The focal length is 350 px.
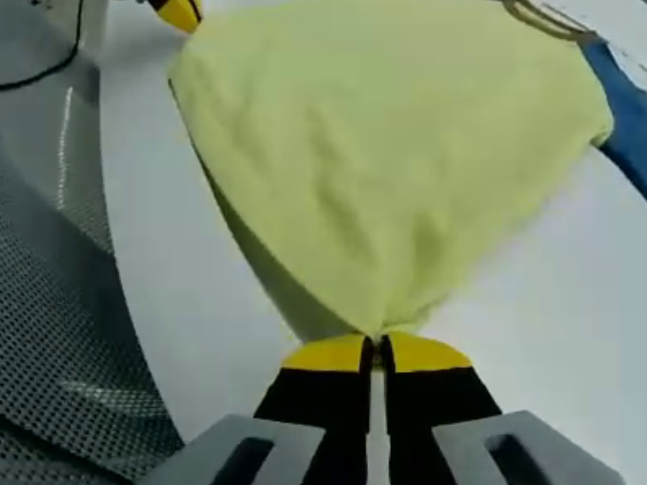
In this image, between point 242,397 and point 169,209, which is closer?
point 242,397

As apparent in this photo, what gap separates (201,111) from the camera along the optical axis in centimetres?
22.8

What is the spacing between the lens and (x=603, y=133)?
189mm

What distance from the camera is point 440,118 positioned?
20.6cm

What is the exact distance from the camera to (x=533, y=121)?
19.8 cm

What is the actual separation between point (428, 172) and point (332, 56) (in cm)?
14.1

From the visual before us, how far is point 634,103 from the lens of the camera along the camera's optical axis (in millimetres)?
212

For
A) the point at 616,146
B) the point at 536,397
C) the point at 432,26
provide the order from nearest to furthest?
1. the point at 536,397
2. the point at 616,146
3. the point at 432,26

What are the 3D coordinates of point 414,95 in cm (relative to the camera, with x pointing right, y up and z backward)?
(6.2, 10.2, -22.0)

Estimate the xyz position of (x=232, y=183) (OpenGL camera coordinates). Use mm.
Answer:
(-53, 32, -194)

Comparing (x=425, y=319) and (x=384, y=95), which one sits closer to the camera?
(x=425, y=319)

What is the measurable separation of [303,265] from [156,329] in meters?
0.082

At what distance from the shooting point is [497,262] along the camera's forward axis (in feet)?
0.516

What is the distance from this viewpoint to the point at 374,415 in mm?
131

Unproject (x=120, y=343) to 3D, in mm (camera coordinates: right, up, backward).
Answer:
(-109, -58, -156)

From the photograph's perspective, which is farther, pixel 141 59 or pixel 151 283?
pixel 141 59

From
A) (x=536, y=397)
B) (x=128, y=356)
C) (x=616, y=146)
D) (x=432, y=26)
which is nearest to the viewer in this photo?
(x=536, y=397)

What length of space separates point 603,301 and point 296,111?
0.220 meters

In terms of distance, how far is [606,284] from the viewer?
0.141 meters

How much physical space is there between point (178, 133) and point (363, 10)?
0.743ft

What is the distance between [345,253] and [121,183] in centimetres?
15.8

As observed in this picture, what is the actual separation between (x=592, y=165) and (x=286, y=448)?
9.68 inches

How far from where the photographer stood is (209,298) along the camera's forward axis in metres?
0.162
